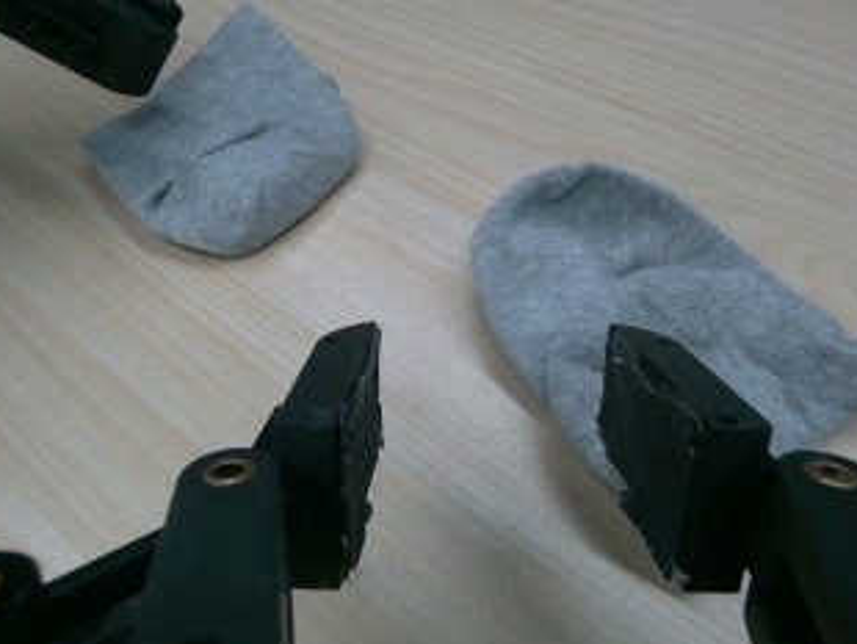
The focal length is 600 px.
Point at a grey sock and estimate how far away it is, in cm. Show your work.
Location: (225, 158)
Edge pixels: (142, 219), (322, 71)
Size in pixels = sqrt((322 - 142)^2 + (219 - 71)^2) = 233 px
Physical size: about 8.0 cm
Depth = focal length * physical size / size in pixels = 600 * 8.0 / 233 = 20.6 cm
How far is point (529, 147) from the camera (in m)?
0.210
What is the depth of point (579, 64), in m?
0.239
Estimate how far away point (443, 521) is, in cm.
13.6
